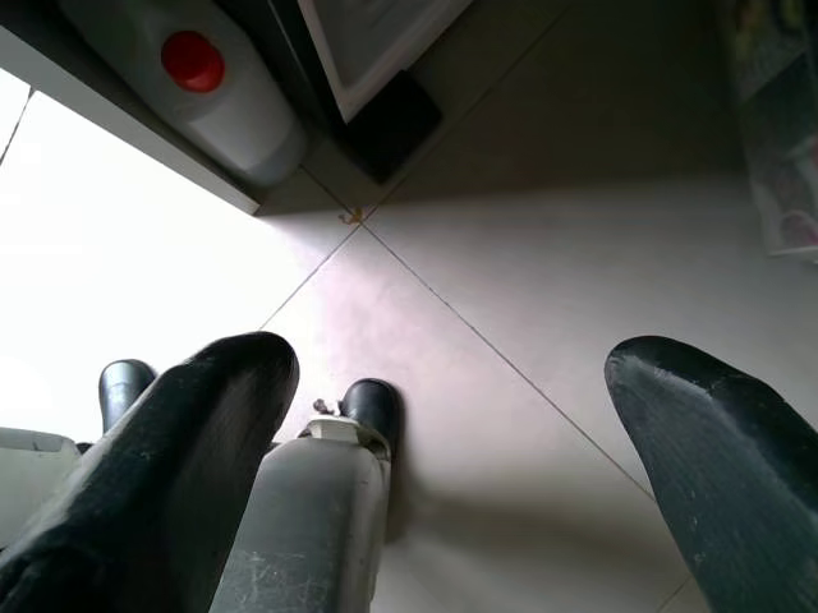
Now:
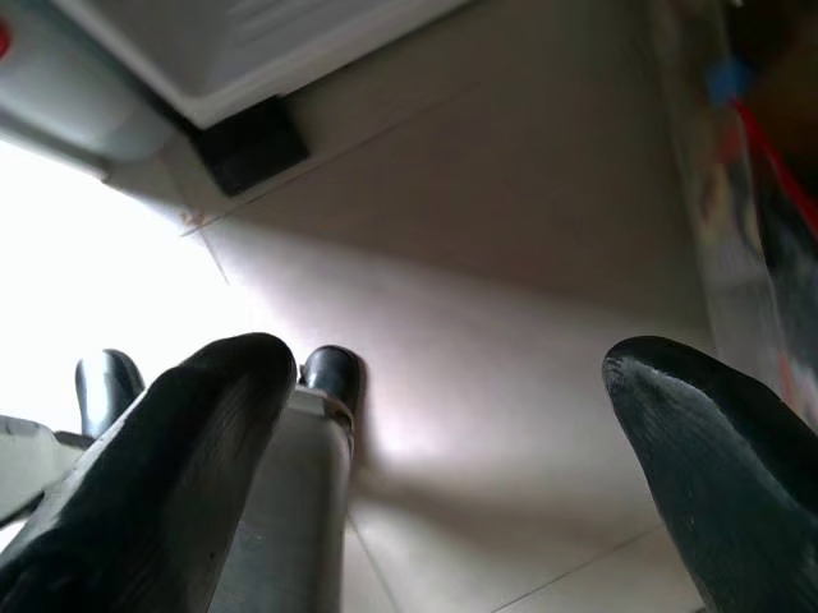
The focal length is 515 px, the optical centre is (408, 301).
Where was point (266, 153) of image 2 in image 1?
[405, 129]
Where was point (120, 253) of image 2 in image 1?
[294, 275]
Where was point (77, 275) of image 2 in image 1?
[260, 310]
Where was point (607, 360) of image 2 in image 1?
on the gripper
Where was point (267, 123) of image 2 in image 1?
[399, 99]
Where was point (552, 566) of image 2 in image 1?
hidden
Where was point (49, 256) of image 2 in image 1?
[228, 302]
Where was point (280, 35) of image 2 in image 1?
[403, 2]
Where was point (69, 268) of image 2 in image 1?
[251, 307]
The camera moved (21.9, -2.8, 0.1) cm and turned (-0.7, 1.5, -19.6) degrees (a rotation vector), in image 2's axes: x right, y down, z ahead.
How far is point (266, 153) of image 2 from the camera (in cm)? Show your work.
Match in image 1: (405, 129)
Lens distortion: small
Corrected for the turn = (405, 129) rotated by (0.7, -1.5, 19.6) degrees = (451, 129)
Parallax in x = 451 - 266 = 185 px
Pixels from centre = 451 - 408 = 43 px
Depth = (focal length * move right - pixels from centre * move ahead) / parallax = (515 * 21.9 - 43 * 0.1) / 185 = (11278.5 - 4.3) / 185 = 11274.2 / 185 = 60.9 cm
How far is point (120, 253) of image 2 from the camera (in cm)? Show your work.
Match in image 1: (294, 275)
Lens distortion: small
Corrected for the turn = (294, 275) rotated by (0.7, -1.5, 19.6) degrees = (296, 229)
Parallax in x = 296 - 120 = 176 px
Pixels from centre = 296 - 408 = -112 px
Depth = (focal length * move right - pixels from centre * move ahead) / parallax = (515 * 21.9 - (-112) * 0.1) / 176 = (11278.5 - (-11.2)) / 176 = 11289.7 / 176 = 64.1 cm
